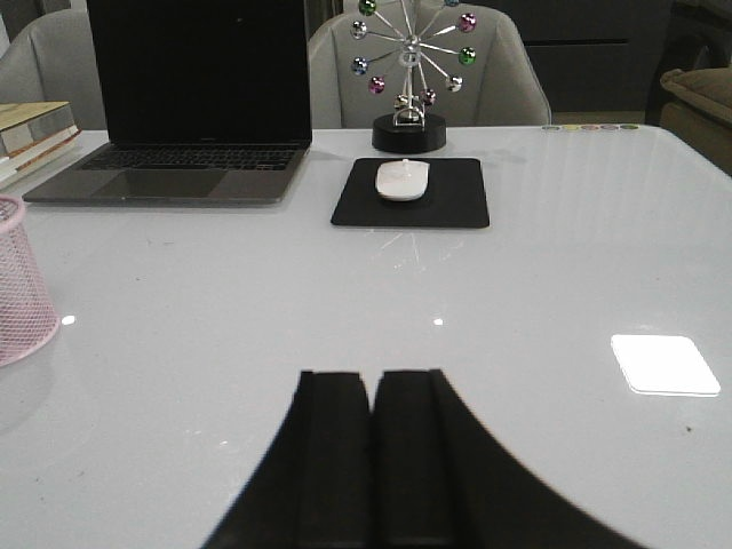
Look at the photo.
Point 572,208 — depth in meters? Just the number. 0.599
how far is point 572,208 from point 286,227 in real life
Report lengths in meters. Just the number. 0.302
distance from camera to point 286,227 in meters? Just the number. 0.585
